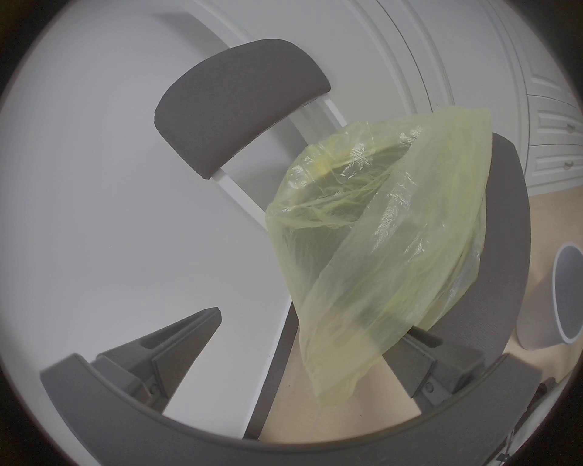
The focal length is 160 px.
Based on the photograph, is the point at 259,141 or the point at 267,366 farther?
the point at 259,141

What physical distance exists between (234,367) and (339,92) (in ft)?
2.82

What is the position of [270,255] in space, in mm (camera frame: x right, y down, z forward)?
(-80, 82, 582)

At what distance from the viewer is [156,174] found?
314 millimetres

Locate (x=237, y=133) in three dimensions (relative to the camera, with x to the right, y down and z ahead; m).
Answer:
(-0.095, -0.177, 0.242)

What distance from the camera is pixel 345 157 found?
0.25m

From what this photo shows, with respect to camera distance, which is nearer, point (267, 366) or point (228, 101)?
point (228, 101)

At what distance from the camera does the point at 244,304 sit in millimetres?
470

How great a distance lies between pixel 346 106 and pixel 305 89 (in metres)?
0.15

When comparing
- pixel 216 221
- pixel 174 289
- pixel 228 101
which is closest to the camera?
pixel 228 101

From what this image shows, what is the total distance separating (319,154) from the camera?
0.817ft

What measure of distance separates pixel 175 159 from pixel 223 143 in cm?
25.1

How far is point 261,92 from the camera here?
236 millimetres

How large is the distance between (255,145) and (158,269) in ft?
1.78

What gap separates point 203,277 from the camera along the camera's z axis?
39.1cm

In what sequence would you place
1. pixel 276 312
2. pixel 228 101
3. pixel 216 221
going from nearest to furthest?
pixel 228 101 → pixel 216 221 → pixel 276 312

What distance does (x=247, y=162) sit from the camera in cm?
54.3

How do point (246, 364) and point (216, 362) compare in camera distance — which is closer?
point (216, 362)

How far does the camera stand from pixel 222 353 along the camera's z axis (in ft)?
1.22

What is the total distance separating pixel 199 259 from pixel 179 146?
291mm

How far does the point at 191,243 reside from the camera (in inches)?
14.96

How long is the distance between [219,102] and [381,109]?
405mm

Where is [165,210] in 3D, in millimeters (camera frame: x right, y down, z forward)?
(-321, -59, 334)
